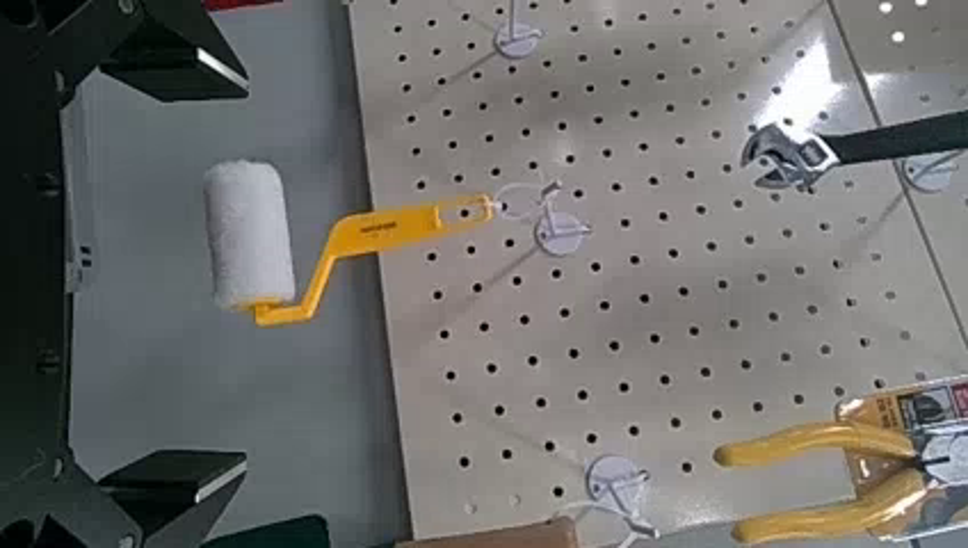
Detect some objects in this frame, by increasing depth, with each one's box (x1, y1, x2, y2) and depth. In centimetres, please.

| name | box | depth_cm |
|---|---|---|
| yellow handled pliers | [715, 422, 968, 546] | 24.6 |
| yellow paint roller | [205, 162, 493, 327] | 26.4 |
| white pegboard hook | [557, 454, 662, 548] | 32.0 |
| white pegboard | [352, 0, 963, 537] | 34.8 |
| white pegboard hook | [534, 180, 591, 256] | 36.1 |
| white pegboard hook | [902, 151, 966, 194] | 36.6 |
| white pegboard | [836, 0, 968, 317] | 39.0 |
| white pegboard hook | [493, 0, 543, 59] | 40.4 |

